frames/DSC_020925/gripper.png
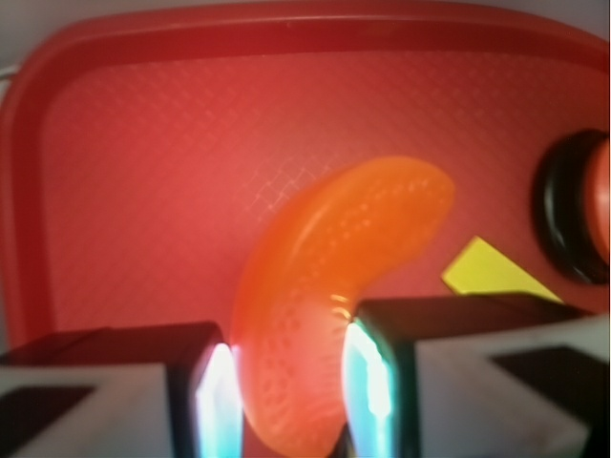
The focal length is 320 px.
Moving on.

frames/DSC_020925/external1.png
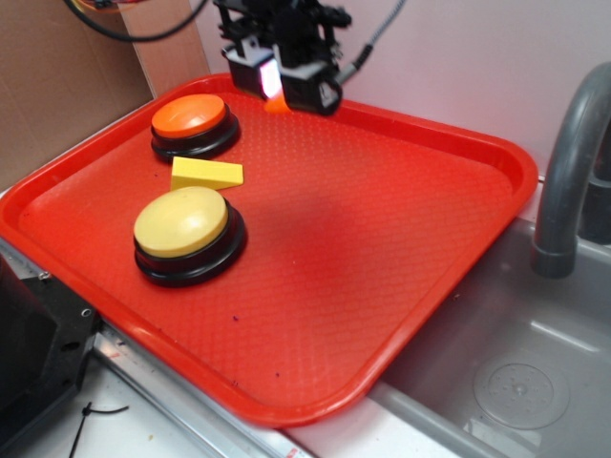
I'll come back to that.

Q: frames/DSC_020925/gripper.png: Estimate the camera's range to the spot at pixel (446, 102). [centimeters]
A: ~16.4 cm.
